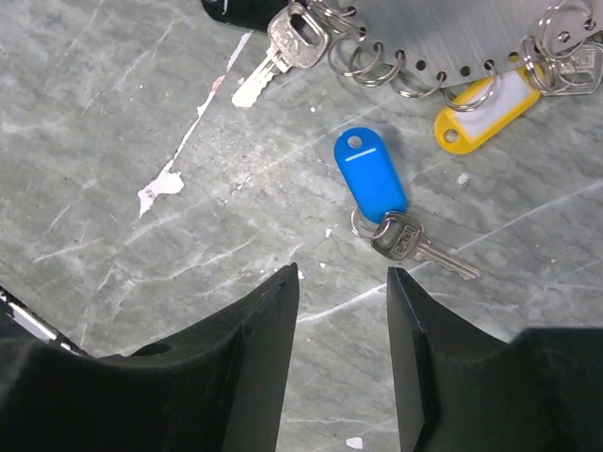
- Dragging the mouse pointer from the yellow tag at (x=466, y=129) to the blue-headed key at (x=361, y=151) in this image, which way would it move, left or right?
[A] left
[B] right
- [A] left
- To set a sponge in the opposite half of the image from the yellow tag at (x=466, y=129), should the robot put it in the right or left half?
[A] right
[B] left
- [B] left
